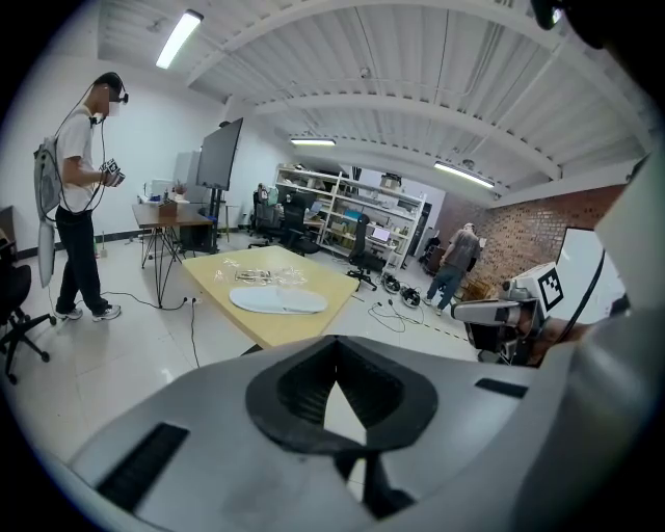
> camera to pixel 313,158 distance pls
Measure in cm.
402.2 cm.
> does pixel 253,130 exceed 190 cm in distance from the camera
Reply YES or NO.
YES.
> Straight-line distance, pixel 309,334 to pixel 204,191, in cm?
251.7 cm.
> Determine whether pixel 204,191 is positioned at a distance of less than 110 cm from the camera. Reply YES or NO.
NO.
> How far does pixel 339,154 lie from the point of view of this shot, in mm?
3640 mm.
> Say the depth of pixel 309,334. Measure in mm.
391 mm.
